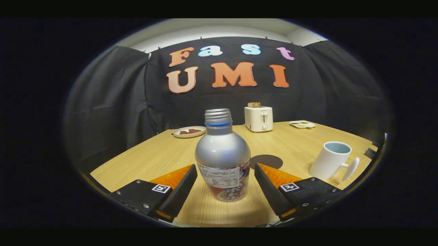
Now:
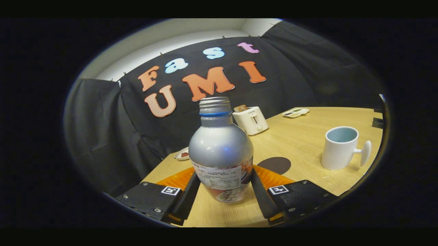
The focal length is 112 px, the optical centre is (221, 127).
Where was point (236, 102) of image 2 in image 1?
[252, 99]
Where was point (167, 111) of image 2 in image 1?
[184, 89]
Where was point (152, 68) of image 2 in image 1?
[186, 48]
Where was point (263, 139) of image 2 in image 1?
[264, 138]
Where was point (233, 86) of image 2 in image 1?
[255, 83]
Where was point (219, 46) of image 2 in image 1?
[258, 45]
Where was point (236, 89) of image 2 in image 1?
[257, 86]
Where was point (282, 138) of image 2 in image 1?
[282, 142]
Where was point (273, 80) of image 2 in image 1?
[295, 89]
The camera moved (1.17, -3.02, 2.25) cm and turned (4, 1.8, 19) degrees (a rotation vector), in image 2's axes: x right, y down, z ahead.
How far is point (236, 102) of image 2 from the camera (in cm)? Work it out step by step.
Match in image 1: (252, 99)
Lens distortion: too large to triangulate
Estimated depth ≈ 68.4 cm
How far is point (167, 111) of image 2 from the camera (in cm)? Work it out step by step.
Match in image 1: (184, 89)
Lens distortion: too large to triangulate
Estimated depth ≈ 69.2 cm
